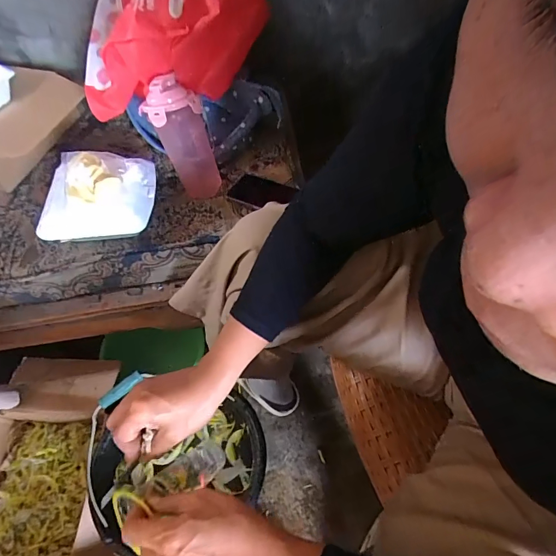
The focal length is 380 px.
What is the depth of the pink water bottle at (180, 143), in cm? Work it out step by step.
Opposite edges: (152, 80), (218, 192)
True span: about 23.5 cm
Apparent span = sqrt((218 - 152)^2 + (192 - 80)^2) = 130 px
Distance = focal length * true span / apparent span = 380 * 23.5 / 130 = 68.7 cm
